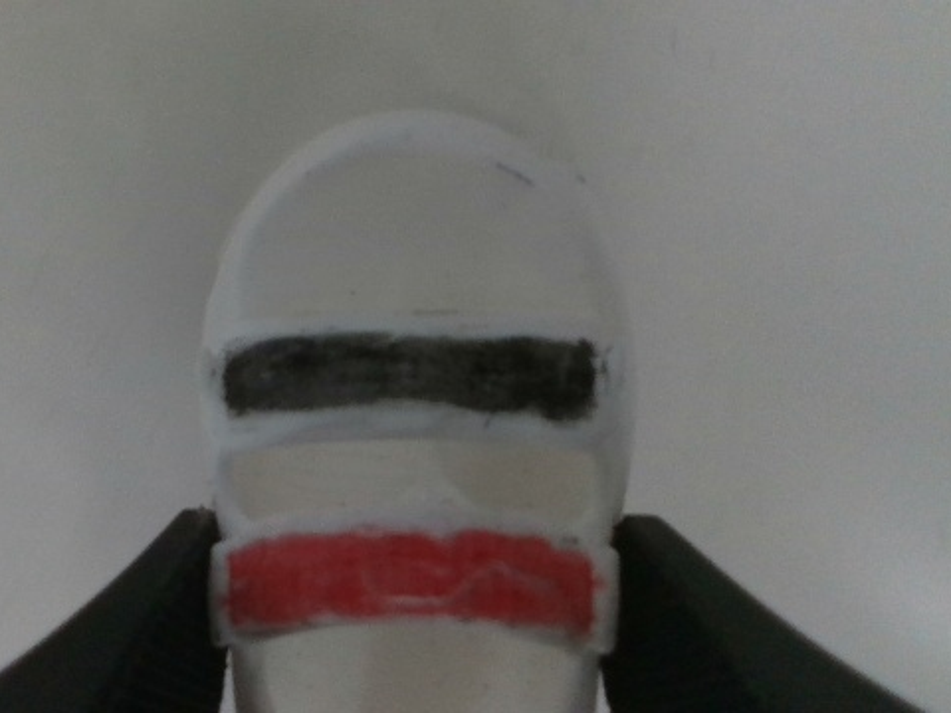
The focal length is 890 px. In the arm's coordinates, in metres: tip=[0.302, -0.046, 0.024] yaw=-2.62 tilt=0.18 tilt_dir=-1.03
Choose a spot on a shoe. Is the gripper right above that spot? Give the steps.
Shoe: pixel (409, 397)
Spot straight below the gripper: (402, 602)
Error right in the image: about 0.000 m
Error up in the image: about 0.031 m
Image right, in the arm's axes = (cos(yaw), sin(yaw)) = (cos(-2.62), sin(-2.62)) = (-0.867, -0.498)
Image up, in the arm's axes = (-sin(yaw), cos(yaw)) = (0.498, -0.867)
Move = error right * image right + error up * image up = 0.000 * (-0.867, -0.498) + 0.031 * (0.498, -0.867) = (0.015, -0.027) m
Goal = tip + move = (0.302, -0.046) + (0.015, -0.027) = (0.317, -0.073) m
Distance to move = sqrt(0.015^2 + (-0.027)^2) = 0.031 m
Lined up (within 0.02 m)? 0.031 >= 0.02, so no
